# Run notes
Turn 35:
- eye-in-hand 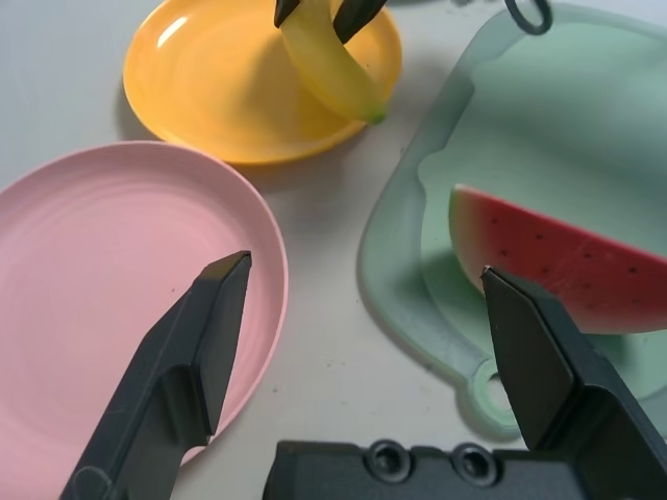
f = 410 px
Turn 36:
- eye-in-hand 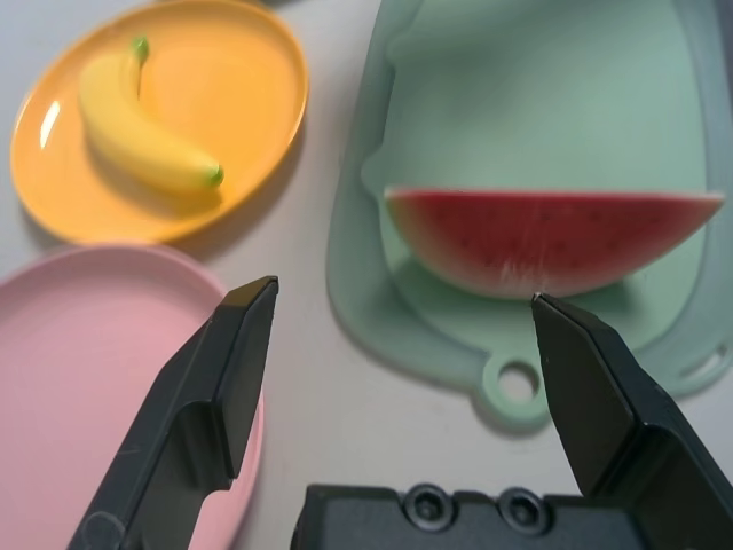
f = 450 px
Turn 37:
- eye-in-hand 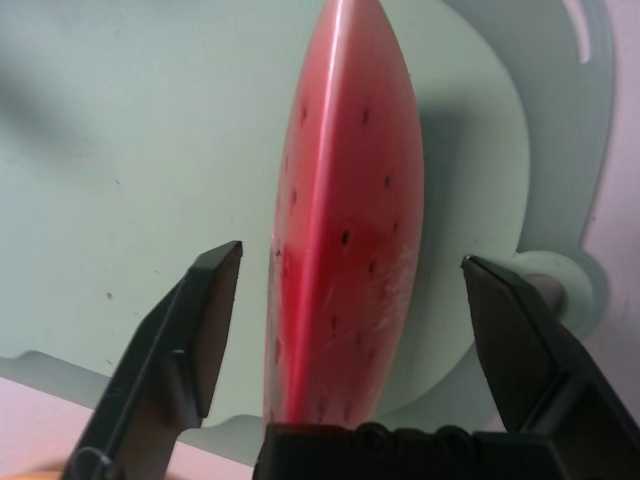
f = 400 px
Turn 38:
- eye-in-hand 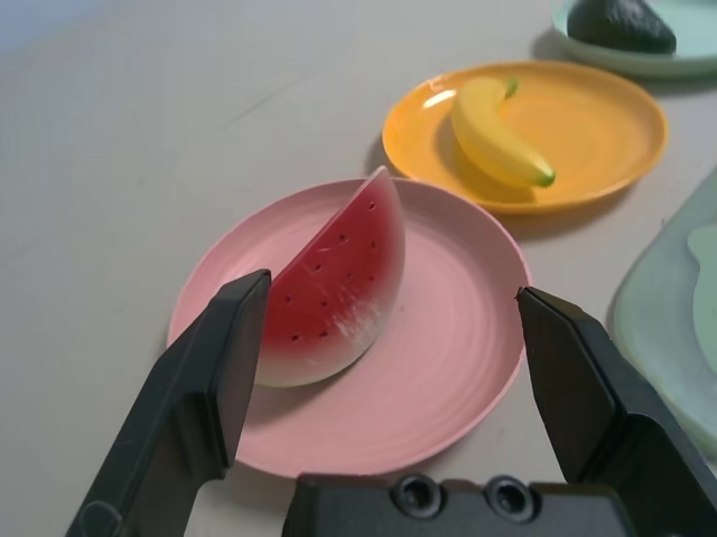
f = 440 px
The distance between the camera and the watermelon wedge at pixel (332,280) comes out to 19.5 cm.
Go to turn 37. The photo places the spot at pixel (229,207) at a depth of 14.8 cm.
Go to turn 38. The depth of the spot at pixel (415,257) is 26.2 cm.
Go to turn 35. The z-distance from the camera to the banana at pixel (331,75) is 25.6 cm.
